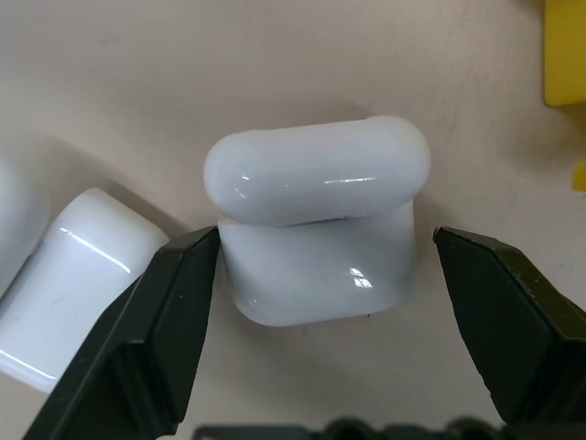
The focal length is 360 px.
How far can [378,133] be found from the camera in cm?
7.4

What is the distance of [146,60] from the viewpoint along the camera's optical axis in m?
0.09

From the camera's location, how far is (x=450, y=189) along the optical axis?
0.10m

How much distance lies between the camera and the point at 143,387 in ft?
0.20

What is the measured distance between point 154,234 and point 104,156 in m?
0.03

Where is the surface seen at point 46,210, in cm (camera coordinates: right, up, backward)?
(-5.5, 0.3, -7.9)

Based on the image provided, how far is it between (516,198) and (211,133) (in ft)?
0.29

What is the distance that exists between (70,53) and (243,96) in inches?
1.81

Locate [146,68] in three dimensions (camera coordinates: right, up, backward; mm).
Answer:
(-38, 41, -93)

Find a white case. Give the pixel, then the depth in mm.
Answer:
[315, 242], 86 mm

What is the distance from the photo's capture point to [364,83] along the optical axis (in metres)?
0.10

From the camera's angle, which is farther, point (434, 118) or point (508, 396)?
point (434, 118)

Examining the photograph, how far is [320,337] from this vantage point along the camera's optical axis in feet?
0.32

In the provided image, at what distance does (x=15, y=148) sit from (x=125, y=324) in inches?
2.63

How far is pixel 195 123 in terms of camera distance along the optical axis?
0.10 meters

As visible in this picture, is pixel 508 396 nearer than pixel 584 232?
Yes

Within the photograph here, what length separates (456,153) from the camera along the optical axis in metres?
0.10
